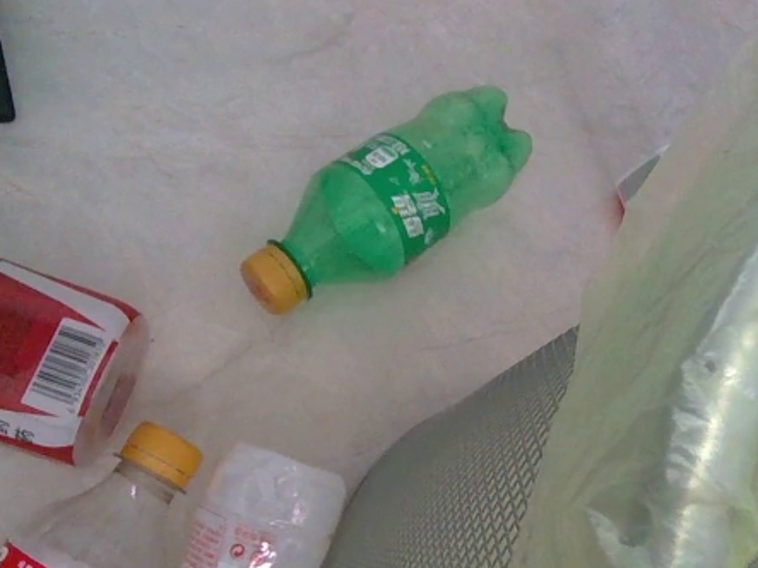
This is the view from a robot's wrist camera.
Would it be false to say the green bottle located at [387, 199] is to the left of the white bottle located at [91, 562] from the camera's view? Yes.
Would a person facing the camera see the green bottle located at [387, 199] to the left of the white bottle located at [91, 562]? Yes.
